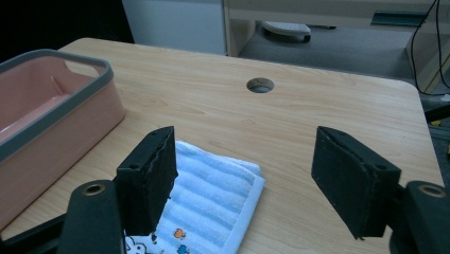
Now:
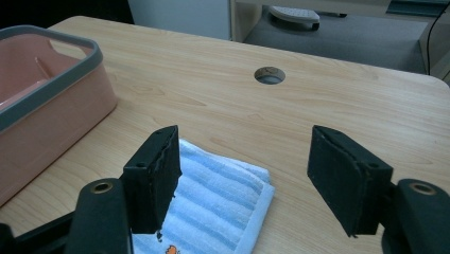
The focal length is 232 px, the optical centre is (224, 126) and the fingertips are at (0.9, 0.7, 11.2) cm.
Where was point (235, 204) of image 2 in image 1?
[231, 194]
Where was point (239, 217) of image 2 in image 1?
[235, 203]
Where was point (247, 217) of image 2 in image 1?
[242, 203]
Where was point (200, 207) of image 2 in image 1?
[201, 197]
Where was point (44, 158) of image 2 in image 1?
[64, 163]
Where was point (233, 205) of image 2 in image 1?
[230, 194]
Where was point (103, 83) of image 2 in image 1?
[113, 97]
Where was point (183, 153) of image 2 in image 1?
[185, 154]
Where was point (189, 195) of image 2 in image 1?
[192, 188]
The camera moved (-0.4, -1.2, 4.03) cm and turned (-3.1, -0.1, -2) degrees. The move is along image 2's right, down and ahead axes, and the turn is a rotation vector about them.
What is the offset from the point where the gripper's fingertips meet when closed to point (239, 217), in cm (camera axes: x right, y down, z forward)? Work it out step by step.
In image 1: (235, 203)
Lens distortion: small
With the camera's turn undone = (235, 203) rotated by (3.1, 0.1, 2) degrees = (233, 190)
Shift in y = 190 - 217 = -27 px
Pixels from centre = 190 - 126 = 64 px
Depth = (focal length * move down - pixels from centre * move ahead) / shift = (232 * (-1.2) - 64 * 4.03) / (-27) = (-278.4 - 257.92) / (-27) = -536.32 / (-27) = 19.9 cm
Right of the camera = (x - centre x) * depth / focal length = (239 - 224) * 19.9 / 232 = 1.3 cm
Down from the camera = (y - centre y) * depth / focal length = (217 - 126) * 19.9 / 232 = 7.8 cm
From the fingertips = (right, down, depth) - fingertips = (1.3, 7.8, 19.9) - (0.9, 0.7, 11.2) = (0.4, 7.1, 8.7) cm
Between the fingers? no
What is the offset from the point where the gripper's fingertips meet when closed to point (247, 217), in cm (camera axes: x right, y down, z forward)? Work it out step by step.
In image 1: (242, 203)
Lens distortion: small
With the camera's turn undone = (242, 203) rotated by (3.1, 0.1, 2) degrees = (240, 190)
Shift in y = 190 - 217 = -27 px
Pixels from centre = 190 - 126 = 64 px
Depth = (focal length * move down - pixels from centre * move ahead) / shift = (232 * (-1.2) - 64 * 4.03) / (-27) = (-278.4 - 257.92) / (-27) = -536.32 / (-27) = 19.9 cm
Right of the camera = (x - centre x) * depth / focal length = (247 - 224) * 19.9 / 232 = 2.0 cm
Down from the camera = (y - centre y) * depth / focal length = (217 - 126) * 19.9 / 232 = 7.8 cm
From the fingertips = (right, down, depth) - fingertips = (2.0, 7.8, 19.9) - (0.9, 0.7, 11.2) = (1.1, 7.1, 8.7) cm
Between the fingers? no
